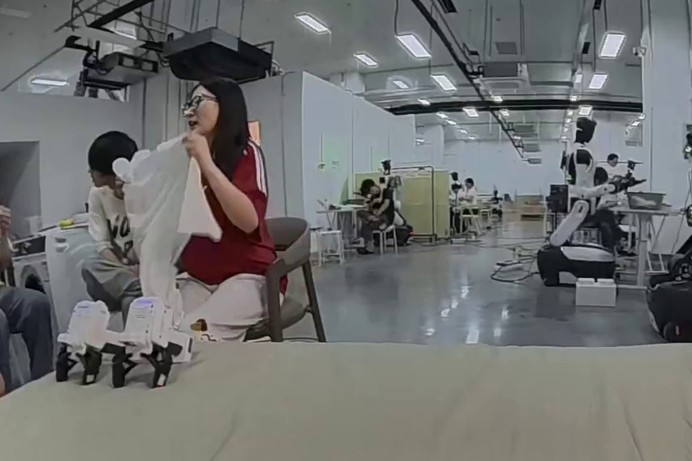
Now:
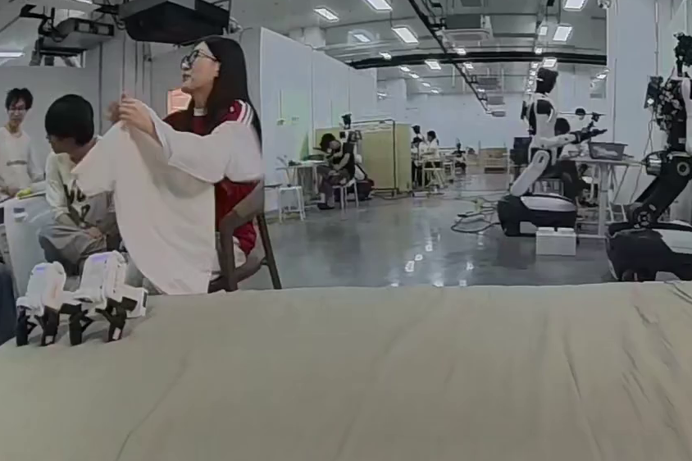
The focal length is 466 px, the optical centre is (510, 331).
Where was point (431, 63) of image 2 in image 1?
[469, 110]
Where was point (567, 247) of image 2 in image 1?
[607, 298]
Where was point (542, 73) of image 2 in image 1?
[581, 122]
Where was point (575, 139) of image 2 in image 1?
[613, 189]
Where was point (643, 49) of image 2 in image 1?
[678, 97]
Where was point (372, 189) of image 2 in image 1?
[411, 235]
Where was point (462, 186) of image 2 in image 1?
[499, 233]
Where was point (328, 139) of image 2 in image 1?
[368, 185]
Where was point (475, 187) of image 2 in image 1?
[512, 234]
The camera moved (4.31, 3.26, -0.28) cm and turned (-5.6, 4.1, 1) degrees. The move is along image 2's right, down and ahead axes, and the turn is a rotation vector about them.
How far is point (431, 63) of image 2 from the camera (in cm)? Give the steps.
In image 1: (469, 110)
Lens distortion: too large to triangulate
Estimated depth ≈ 663.0 cm
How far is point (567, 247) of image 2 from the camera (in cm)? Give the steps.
In image 1: (607, 298)
Lens distortion: small
Corrected for the turn = (607, 298) rotated by (5.6, -4.1, -1) degrees = (573, 251)
Disparity in x = 573 - 567 = 6 px, too small to triangulate
Estimated depth ≈ 348.0 cm
